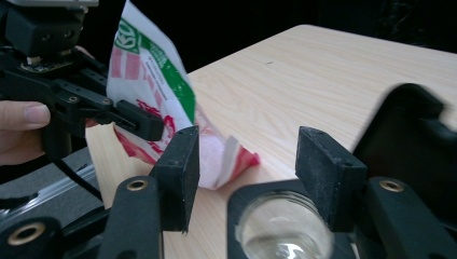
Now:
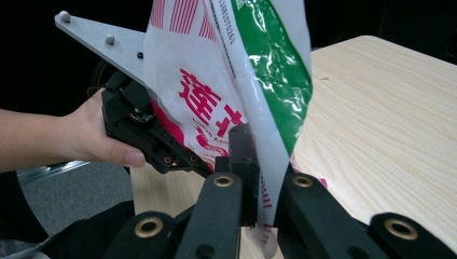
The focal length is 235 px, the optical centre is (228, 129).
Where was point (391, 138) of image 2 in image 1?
[328, 99]
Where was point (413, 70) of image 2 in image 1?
[341, 46]
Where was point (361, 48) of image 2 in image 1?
[298, 35]
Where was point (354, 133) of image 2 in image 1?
[297, 100]
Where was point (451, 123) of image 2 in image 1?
[372, 80]
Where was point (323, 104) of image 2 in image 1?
[270, 82]
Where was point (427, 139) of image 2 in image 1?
[356, 95]
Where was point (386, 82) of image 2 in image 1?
[320, 58]
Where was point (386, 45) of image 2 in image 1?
[318, 30]
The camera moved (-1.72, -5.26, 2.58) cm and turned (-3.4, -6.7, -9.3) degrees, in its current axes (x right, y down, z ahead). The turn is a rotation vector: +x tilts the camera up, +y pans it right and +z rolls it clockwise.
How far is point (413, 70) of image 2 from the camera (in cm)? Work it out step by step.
In image 1: (341, 46)
Lens distortion: small
Corrected for the turn = (341, 46) rotated by (3.4, 6.7, 9.3) degrees = (395, 47)
Shift in y = 47 - 70 = -23 px
Pixels from centre = 47 - 129 = -82 px
Depth = (focal length * move down - pixels from centre * move ahead) / shift = (235 * (-5.26) - (-82) * 2.58) / (-23) = (-1236.1 - (-211.56)) / (-23) = -1024.54 / (-23) = 44.5 cm
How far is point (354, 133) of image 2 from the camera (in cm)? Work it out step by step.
In image 1: (297, 100)
Lens distortion: small
Corrected for the turn = (297, 100) rotated by (3.4, 6.7, 9.3) degrees = (334, 99)
Shift in y = 99 - 133 = -34 px
Pixels from centre = 99 - 129 = -30 px
Depth = (focal length * move down - pixels from centre * move ahead) / shift = (235 * (-5.26) - (-30) * 2.58) / (-34) = (-1236.1 - (-77.4)) / (-34) = -1158.7 / (-34) = 34.1 cm
